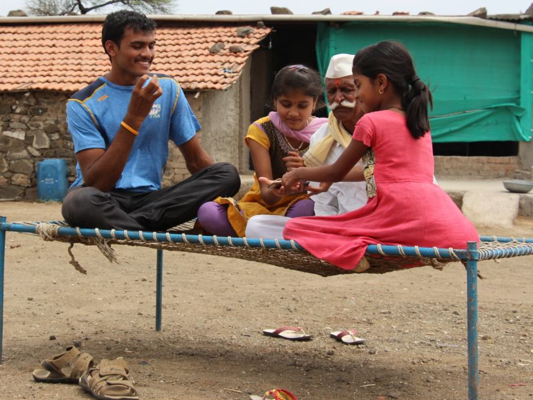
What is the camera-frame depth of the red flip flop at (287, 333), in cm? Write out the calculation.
Opposite edges: (263, 334), (311, 334)
Real size across the line of sight ≈ 28.0 cm
Apparent size = 311 - 263 = 48 px
Focal length ≈ 770 px
Distance = focal length · real size / apparent size = 770 · 28.0 / 48 = 449.2 cm
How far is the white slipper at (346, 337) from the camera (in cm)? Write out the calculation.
Opposite edges: (330, 336), (363, 338)
Real size across the line of sight ≈ 18.7 cm
Apparent size = √((363 - 330)² + (338 - 336)²) = 33 px
Distance = focal length · real size / apparent size = 770 · 18.7 / 33 = 436.3 cm
